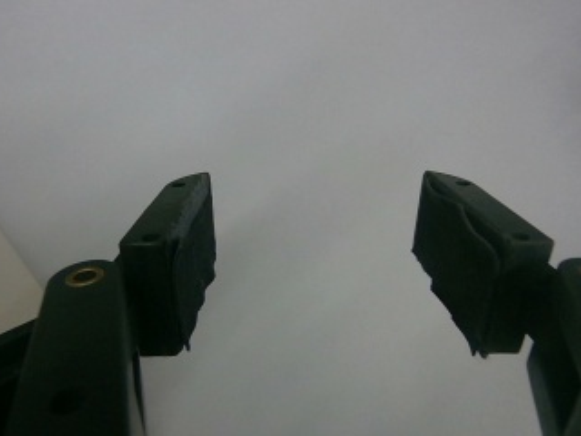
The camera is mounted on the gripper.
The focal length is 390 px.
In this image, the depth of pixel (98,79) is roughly 0.231m.
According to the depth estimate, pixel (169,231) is 0.079m from the camera.
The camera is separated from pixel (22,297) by 0.188m.
